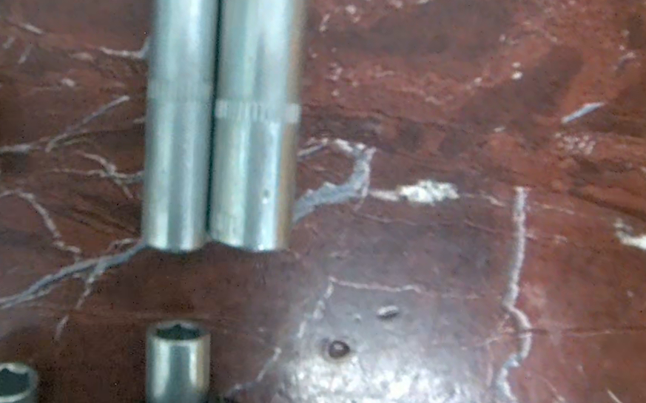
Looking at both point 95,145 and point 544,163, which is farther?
point 544,163

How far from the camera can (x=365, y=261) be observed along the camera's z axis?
0.351 feet

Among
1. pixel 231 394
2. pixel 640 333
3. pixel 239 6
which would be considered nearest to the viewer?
pixel 239 6

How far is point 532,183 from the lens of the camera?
11.4 cm

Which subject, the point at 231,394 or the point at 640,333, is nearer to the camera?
the point at 231,394

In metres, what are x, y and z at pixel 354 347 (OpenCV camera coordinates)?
(0.005, 0.027, 0.110)

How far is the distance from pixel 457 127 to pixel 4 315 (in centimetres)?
9.5

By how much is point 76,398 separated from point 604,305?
10.9 centimetres

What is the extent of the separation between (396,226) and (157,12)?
0.06m

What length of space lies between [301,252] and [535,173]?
48mm

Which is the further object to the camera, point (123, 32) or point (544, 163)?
point (544, 163)

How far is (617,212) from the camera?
12.1cm

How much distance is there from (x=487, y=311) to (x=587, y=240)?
0.02 metres

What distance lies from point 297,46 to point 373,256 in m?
0.04

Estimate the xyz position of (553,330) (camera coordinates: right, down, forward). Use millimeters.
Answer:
(44, 23, 123)

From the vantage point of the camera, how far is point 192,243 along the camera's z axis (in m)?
0.09

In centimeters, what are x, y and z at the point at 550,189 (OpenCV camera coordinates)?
(4.2, -0.3, 11.6)

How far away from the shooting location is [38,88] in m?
0.08

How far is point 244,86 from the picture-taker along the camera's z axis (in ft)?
0.26

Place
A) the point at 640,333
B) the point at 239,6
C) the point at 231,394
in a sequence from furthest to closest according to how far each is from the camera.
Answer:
the point at 640,333 → the point at 231,394 → the point at 239,6

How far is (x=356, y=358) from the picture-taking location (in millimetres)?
111

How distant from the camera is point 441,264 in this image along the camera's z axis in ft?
0.37

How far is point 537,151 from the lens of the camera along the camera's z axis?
0.11m
